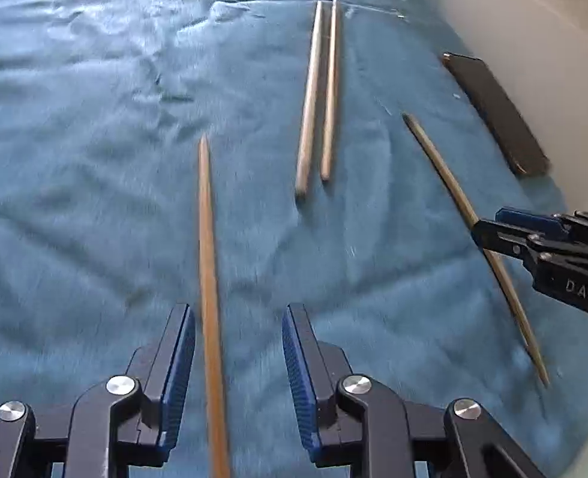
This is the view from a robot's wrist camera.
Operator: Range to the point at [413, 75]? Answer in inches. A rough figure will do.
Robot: around 13 in
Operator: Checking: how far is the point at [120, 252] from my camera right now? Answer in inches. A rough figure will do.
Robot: around 6 in
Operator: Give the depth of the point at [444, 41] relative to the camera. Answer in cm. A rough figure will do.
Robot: around 39 cm
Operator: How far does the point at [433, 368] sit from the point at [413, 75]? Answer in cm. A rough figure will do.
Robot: around 26 cm
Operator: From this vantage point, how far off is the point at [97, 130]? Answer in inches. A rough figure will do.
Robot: around 7 in
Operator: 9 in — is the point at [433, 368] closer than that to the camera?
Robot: yes
